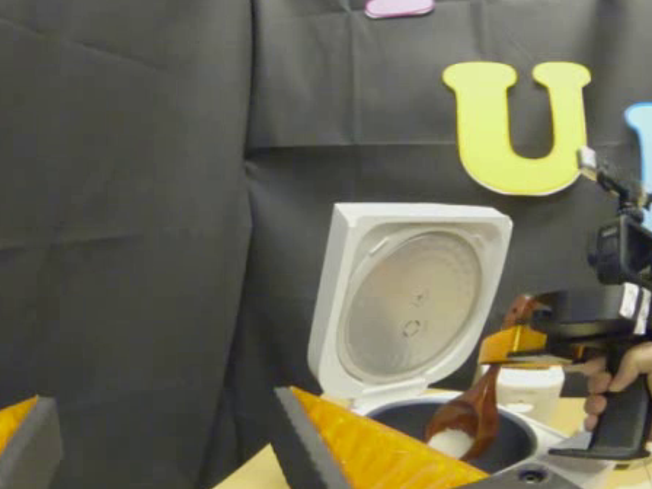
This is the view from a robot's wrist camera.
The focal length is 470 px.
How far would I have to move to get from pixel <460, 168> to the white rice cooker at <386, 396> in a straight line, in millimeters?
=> 647
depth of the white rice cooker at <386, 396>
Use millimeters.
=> 620
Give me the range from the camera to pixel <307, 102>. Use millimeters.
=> 1186
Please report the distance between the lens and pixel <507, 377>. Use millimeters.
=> 620
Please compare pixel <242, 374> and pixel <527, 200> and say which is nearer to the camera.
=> pixel <527, 200>
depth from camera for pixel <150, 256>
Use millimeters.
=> 944
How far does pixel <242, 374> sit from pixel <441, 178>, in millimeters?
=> 780
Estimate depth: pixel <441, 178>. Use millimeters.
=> 1067
